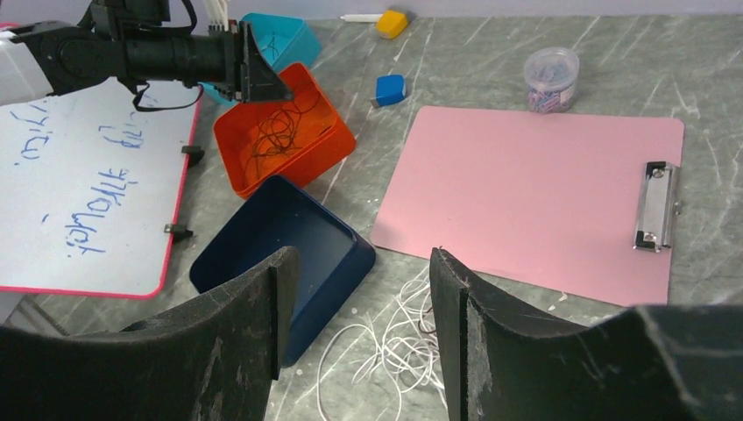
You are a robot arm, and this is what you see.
How far does the navy tray near (279, 219) sit from the gripper fingertips? 16.7 inches.
